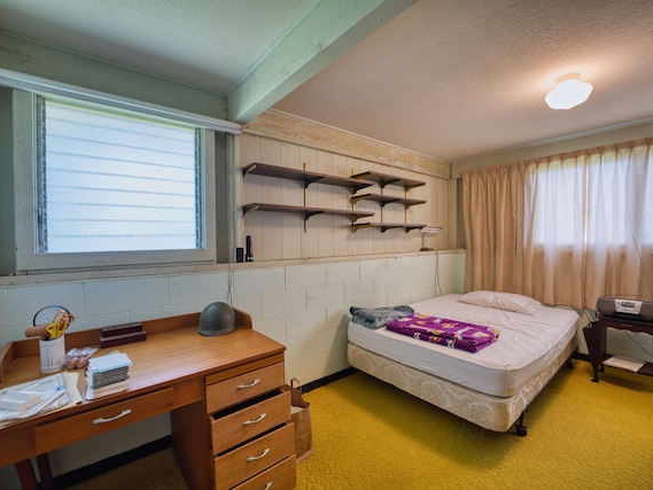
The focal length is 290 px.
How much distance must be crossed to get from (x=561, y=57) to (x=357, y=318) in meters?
2.38

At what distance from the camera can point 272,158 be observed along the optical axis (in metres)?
2.52

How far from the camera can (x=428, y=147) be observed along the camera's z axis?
11.6ft

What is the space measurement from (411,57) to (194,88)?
1481mm

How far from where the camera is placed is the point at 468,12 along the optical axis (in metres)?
1.40

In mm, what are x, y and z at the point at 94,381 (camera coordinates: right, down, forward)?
(-890, 527, 1172)

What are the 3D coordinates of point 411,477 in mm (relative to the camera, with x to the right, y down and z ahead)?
(485, 1319, 1641)

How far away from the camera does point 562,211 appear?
317 centimetres

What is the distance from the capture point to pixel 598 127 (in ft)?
9.49

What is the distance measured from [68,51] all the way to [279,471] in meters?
2.55

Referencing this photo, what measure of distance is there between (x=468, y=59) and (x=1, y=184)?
106 inches

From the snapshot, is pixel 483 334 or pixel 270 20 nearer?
pixel 270 20

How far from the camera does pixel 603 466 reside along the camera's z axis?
165 cm

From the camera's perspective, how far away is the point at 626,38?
1.55 metres

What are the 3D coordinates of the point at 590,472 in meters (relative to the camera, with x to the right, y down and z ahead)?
(1.52, 1.30, 1.62)

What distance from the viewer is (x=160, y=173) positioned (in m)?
2.04

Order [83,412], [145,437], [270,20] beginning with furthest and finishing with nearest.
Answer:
[145,437], [270,20], [83,412]

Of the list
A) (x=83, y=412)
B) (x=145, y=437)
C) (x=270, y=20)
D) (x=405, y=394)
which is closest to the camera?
(x=83, y=412)

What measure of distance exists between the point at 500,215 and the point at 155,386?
386 cm

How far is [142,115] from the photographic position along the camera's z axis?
192cm

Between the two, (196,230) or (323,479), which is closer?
(323,479)

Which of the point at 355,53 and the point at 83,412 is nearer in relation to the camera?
the point at 83,412

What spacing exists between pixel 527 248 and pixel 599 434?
1992 mm
